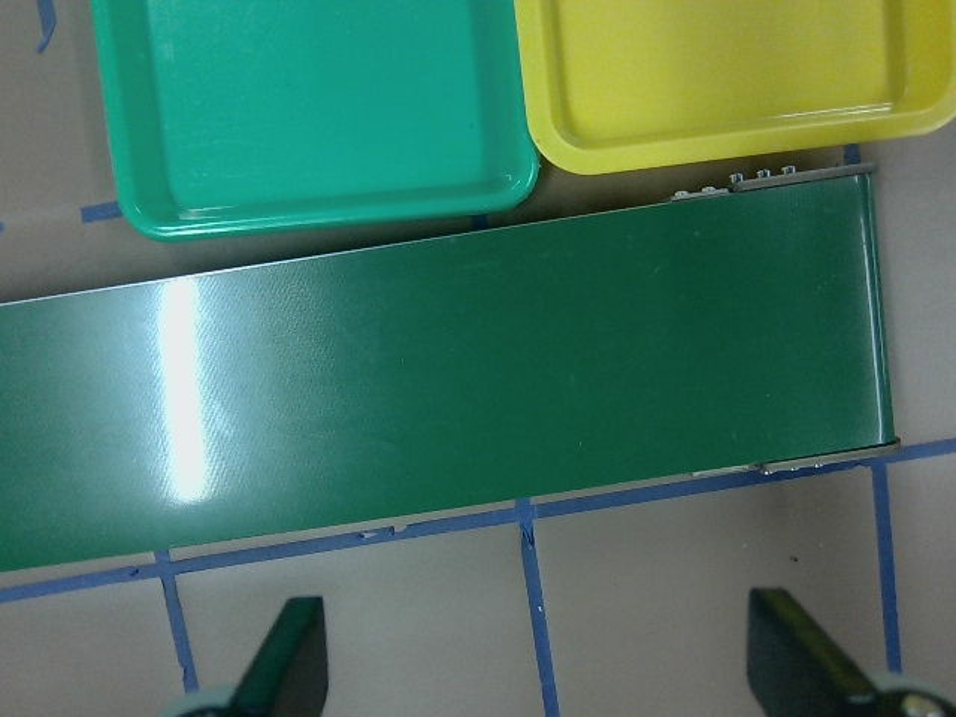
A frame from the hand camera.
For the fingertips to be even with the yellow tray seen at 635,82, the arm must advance 0.293 meters.
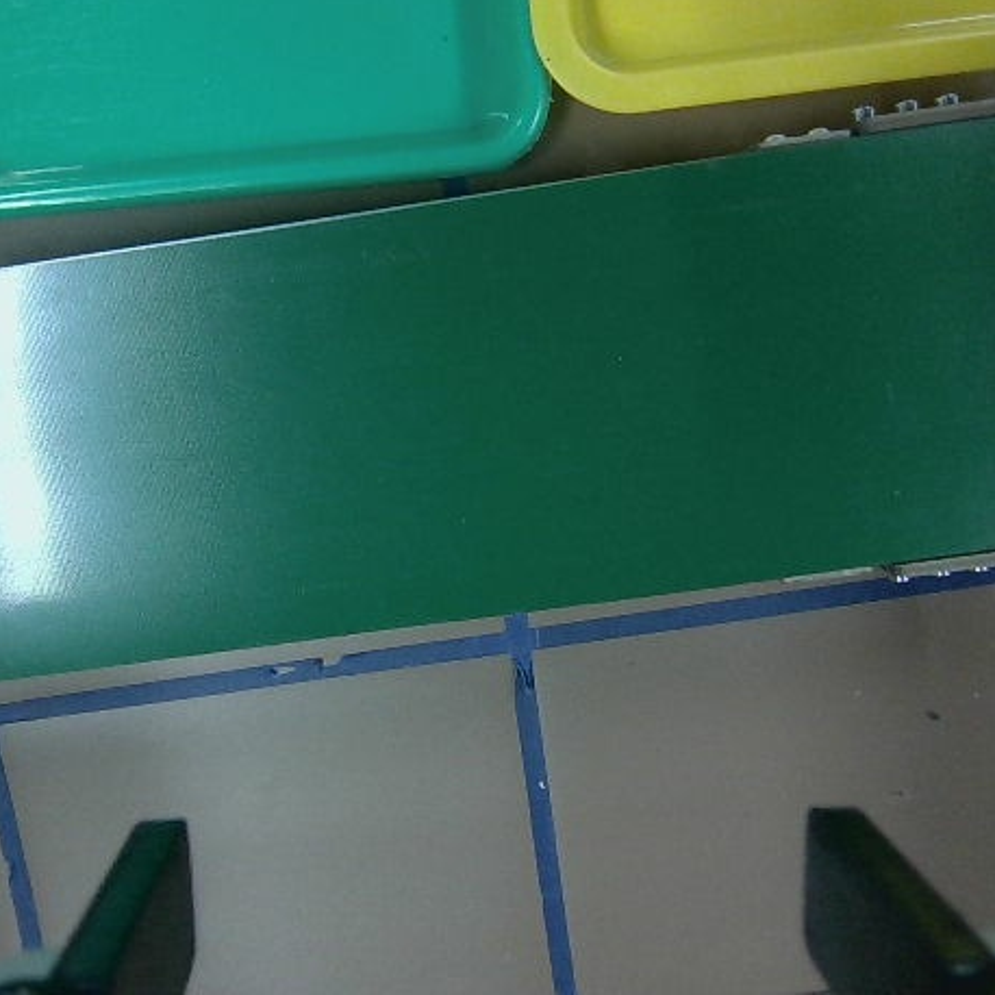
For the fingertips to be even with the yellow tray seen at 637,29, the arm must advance 0.266 meters.
